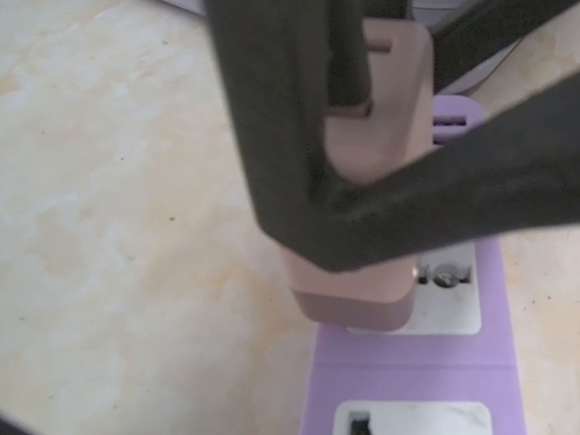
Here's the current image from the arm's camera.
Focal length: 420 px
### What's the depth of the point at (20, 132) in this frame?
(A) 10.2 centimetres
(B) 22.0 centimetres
(B) 22.0 centimetres

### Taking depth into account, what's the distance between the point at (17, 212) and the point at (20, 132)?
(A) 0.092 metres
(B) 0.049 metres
(B) 0.049 metres

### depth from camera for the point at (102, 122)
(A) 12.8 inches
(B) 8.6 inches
(B) 8.6 inches

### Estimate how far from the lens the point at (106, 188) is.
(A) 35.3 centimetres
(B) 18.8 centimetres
(B) 18.8 centimetres

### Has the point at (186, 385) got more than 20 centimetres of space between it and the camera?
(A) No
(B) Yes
(A) No

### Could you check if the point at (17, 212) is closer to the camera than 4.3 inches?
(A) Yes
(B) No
(B) No

